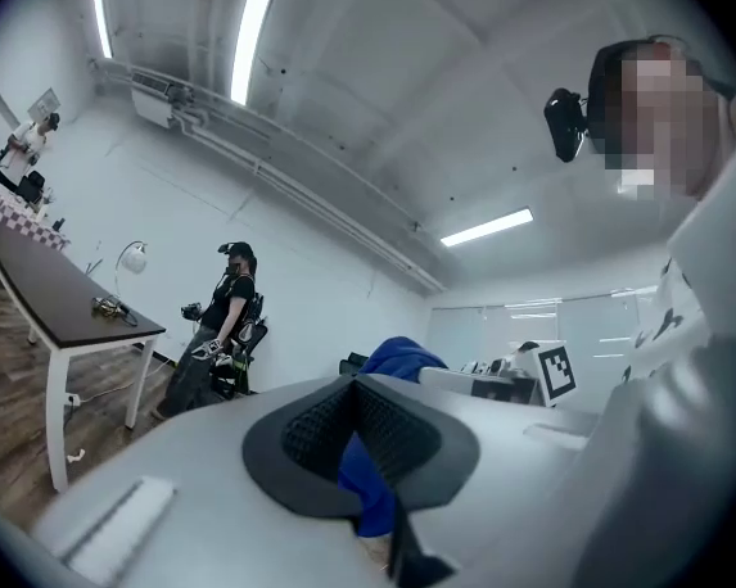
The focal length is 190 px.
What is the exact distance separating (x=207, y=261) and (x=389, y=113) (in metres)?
3.08

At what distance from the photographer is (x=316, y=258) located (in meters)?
2.92

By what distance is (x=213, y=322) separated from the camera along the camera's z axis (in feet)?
3.82

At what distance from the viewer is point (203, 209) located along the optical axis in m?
1.99

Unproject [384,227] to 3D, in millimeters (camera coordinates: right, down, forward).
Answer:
(326, -1252, 3538)

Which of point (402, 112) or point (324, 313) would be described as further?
point (324, 313)

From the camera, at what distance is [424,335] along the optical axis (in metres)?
3.80

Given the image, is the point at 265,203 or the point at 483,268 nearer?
the point at 265,203

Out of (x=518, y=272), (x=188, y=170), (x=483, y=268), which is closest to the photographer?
(x=188, y=170)

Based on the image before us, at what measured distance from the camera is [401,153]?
95.93 inches

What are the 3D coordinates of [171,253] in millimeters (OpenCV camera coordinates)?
(-2508, -478, 1748)

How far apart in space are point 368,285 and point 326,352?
1.33 metres

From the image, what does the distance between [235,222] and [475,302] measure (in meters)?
4.06

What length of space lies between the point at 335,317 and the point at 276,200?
2.07m

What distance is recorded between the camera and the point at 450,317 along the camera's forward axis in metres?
3.54

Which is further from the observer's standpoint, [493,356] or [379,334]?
[379,334]

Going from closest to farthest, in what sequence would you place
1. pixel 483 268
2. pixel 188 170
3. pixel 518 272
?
pixel 188 170 → pixel 518 272 → pixel 483 268

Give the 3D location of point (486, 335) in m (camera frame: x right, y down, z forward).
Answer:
(1.892, 0.685, 2.870)

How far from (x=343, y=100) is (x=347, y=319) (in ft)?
10.45

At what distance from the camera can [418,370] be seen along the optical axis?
0.21 meters

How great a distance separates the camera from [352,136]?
2.33m

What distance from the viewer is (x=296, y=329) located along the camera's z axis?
263.2cm

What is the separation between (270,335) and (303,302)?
669 mm
